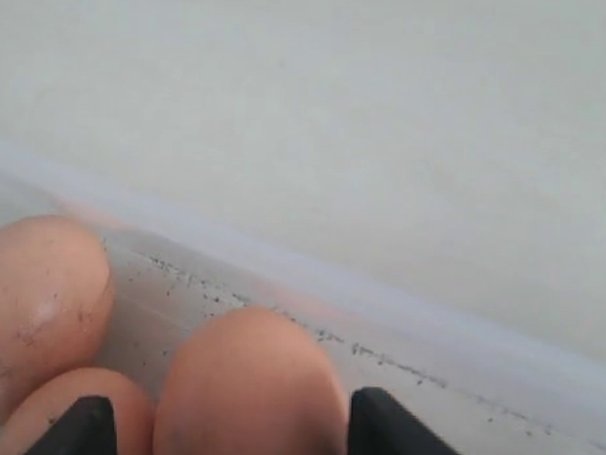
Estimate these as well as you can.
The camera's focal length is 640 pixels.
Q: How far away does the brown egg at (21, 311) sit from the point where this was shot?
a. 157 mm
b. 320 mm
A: a
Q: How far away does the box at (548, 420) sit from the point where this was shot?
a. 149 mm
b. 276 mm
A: a
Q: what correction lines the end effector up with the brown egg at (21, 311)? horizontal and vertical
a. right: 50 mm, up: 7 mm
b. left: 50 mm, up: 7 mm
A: b
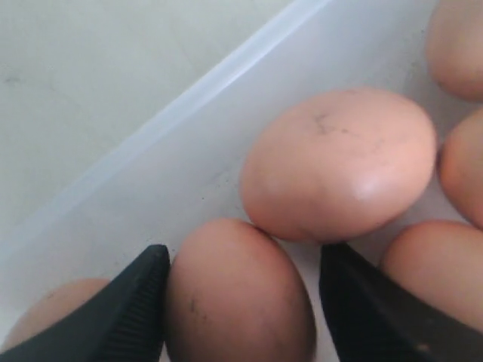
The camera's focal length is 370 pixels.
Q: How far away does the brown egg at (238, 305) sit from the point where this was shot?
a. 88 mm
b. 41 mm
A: a
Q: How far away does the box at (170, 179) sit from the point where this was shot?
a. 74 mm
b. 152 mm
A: b
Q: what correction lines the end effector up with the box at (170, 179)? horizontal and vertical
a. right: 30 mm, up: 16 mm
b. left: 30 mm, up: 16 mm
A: b
